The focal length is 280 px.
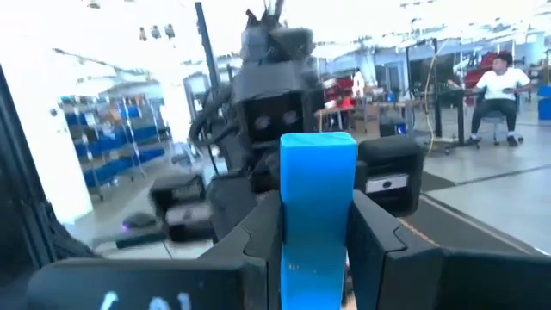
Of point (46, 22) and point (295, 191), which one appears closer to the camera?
point (295, 191)

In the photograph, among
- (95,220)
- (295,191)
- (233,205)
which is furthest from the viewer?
(95,220)

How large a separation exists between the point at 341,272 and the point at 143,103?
17.113 feet

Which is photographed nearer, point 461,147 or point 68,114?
point 68,114

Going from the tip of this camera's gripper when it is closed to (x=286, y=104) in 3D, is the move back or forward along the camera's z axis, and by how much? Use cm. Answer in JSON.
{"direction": "forward", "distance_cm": 7.6}

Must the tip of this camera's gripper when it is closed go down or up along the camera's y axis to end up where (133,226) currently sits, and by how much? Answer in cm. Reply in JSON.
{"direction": "down", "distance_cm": 21.6}

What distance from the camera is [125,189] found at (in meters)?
4.44

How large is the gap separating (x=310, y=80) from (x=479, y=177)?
422.8 cm

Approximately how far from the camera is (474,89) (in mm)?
4707

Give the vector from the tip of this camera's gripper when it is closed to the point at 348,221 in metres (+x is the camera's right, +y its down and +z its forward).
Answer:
(0.017, 0.007, 0.001)

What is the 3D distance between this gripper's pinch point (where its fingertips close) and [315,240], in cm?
1.7

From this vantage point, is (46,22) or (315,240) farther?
(46,22)

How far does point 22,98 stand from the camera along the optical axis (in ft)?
10.57

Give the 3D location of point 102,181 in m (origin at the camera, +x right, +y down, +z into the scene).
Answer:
(-2.830, 0.386, 4.430)

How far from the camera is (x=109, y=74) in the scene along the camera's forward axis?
14.661 ft

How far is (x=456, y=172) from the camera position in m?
3.82

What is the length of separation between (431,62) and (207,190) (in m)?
5.63

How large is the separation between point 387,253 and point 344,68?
5.32m

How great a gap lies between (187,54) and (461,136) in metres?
5.00

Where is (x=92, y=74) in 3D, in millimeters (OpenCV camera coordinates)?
(-2959, -1315, 4366)

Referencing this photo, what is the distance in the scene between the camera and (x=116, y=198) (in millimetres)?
4089

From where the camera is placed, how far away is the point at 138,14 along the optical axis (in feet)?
14.50

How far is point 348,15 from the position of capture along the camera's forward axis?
485.0cm

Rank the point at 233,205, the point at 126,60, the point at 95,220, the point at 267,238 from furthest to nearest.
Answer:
1. the point at 126,60
2. the point at 95,220
3. the point at 233,205
4. the point at 267,238

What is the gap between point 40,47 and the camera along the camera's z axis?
11.643 ft

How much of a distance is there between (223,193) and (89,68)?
5.29 meters

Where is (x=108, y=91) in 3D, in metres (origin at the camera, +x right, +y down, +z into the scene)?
(-2.785, -1.069, 4.489)
